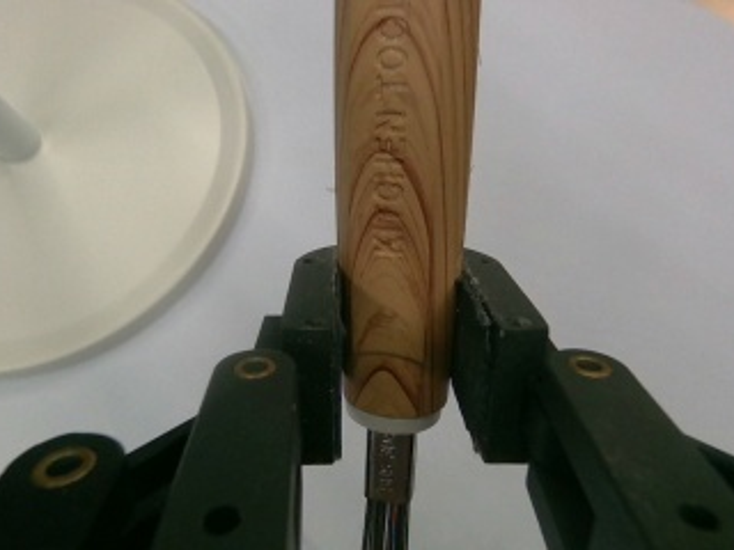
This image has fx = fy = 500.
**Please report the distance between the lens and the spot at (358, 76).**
I'd estimate 8.1 cm.

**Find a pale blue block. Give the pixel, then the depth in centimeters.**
I don't see a pale blue block.

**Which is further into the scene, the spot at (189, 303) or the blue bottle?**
I don't see any blue bottle in this image.

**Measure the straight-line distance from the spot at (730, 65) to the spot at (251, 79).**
24.6 cm or so.

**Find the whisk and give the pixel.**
(407, 207)

